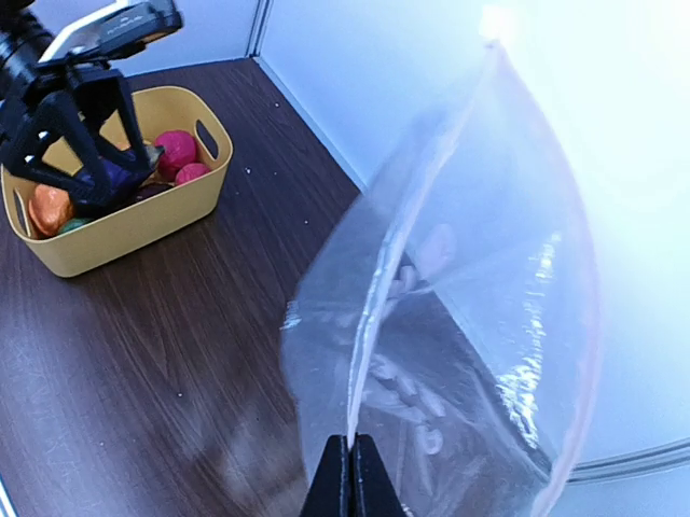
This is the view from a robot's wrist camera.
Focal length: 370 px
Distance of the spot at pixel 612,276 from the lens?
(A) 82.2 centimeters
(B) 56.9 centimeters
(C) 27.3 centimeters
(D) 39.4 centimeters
D
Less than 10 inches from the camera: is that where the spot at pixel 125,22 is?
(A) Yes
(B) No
A
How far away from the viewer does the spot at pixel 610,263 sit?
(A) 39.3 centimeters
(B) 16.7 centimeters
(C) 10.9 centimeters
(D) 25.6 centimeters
A
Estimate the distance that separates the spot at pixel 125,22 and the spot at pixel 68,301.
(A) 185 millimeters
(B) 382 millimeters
B
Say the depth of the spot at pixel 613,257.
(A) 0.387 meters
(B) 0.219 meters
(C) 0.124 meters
A
